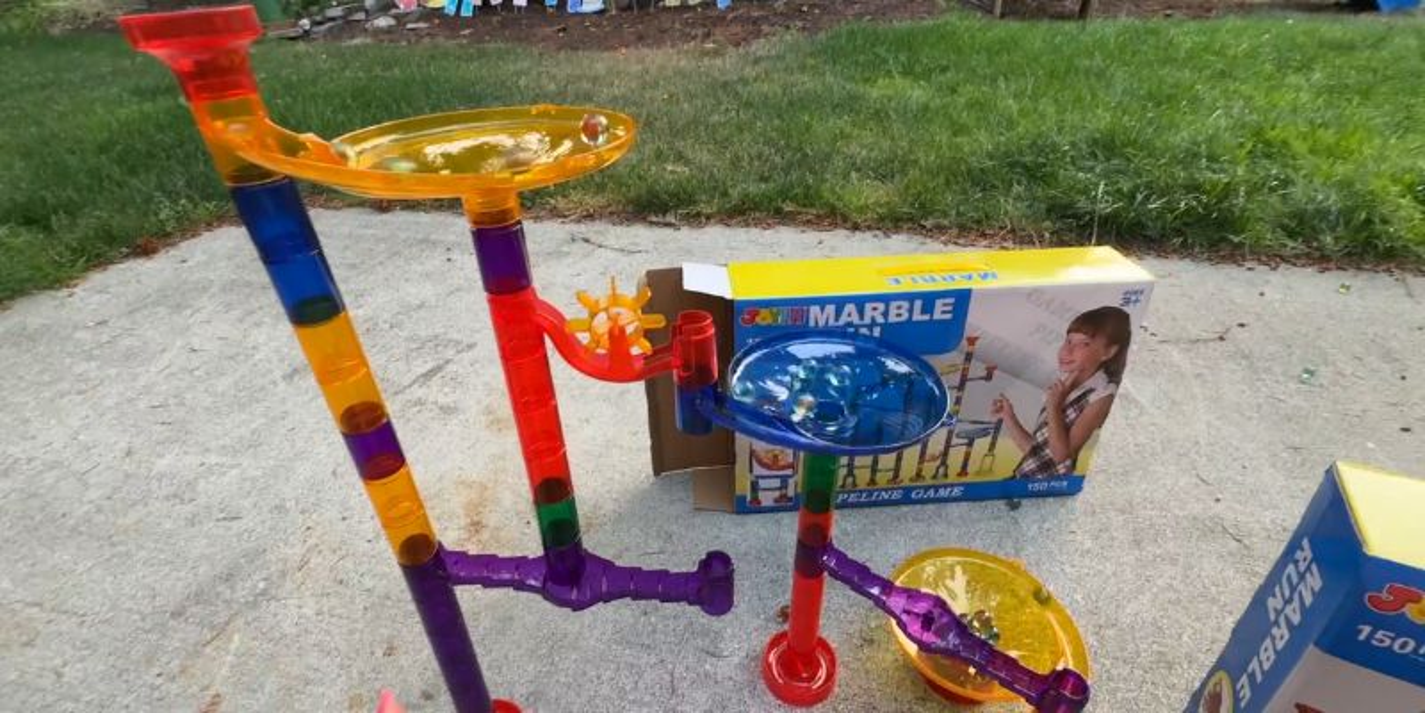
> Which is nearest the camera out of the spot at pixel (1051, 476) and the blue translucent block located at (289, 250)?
blue translucent block located at (289, 250)
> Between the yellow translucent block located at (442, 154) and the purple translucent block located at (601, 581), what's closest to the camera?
yellow translucent block
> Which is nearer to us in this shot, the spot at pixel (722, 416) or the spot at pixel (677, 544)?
spot at pixel (722, 416)
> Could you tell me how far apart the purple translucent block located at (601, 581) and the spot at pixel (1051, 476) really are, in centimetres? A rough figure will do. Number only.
38
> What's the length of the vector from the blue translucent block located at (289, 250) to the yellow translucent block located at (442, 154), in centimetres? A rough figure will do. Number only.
9
